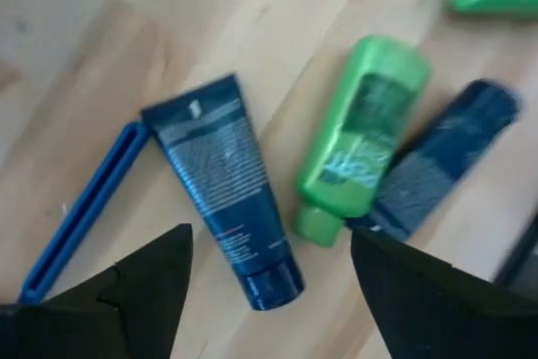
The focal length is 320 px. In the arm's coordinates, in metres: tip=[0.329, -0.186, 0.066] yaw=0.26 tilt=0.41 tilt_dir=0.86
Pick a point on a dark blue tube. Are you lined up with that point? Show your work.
Dark blue tube: pixel (225, 189)
Where the gripper would land: (244, 219)
Offset right in the image ≈ -0.007 m
Offset up in the image ≈ 0.012 m
Image right, in the arm's axes = (cos(yaw), sin(yaw)) = (cos(0.26), sin(0.26)) = (0.966, 0.257)
Image up, in the arm's axes = (-sin(yaw), cos(yaw)) = (-0.257, 0.966)
Move = offset right × image right + offset up × image up = -0.007 × (0.966, 0.257) + 0.012 × (-0.257, 0.966) = (-0.010, 0.010) m
Target = tip + move = (0.329, -0.186) + (-0.010, 0.010) = (0.319, -0.176) m
Length of the move = √((-0.010)² + 0.010²) = 0.014 m
Lined up (within 0.02 m)? 0.014 < 0.02, so yes
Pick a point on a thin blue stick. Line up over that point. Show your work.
Thin blue stick: pixel (86, 215)
Where the gripper would land: (244, 219)
Offset right in the image ≈ -0.064 m
Offset up in the image ≈ 0.001 m
Image right, in the arm's axes = (cos(yaw), sin(yaw)) = (cos(0.26), sin(0.26)) = (0.966, 0.257)
Image up, in the arm's axes = (-sin(yaw), cos(yaw)) = (-0.257, 0.966)
Move = offset right × image right + offset up × image up = -0.064 × (0.966, 0.257) + 0.001 × (-0.257, 0.966) = (-0.062, -0.015) m
Target = tip + move = (0.329, -0.186) + (-0.062, -0.015) = (0.267, -0.201) m
Length of the move = √((-0.062)² + (-0.015)²) = 0.064 m
Lined up already (within 0.02 m)? 0.064 ≥ 0.02, so no
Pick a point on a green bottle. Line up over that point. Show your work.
Green bottle: pixel (360, 150)
Where the gripper would land: (244, 219)
Offset right in the image ≈ 0.052 m
Offset up in the image ≈ 0.029 m
Image right, in the arm's axes = (cos(yaw), sin(yaw)) = (cos(0.26), sin(0.26)) = (0.966, 0.257)
Image up, in the arm's axes = (-sin(yaw), cos(yaw)) = (-0.257, 0.966)
Move = offset right × image right + offset up × image up = 0.052 × (0.966, 0.257) + 0.029 × (-0.257, 0.966) = (0.043, 0.041) m
Target = tip + move = (0.329, -0.186) + (0.043, 0.041) = (0.372, -0.145) m
Length of the move = √(0.043² + 0.041²) = 0.059 m
Lined up already (within 0.02 m)? 0.059 ≥ 0.02, so no
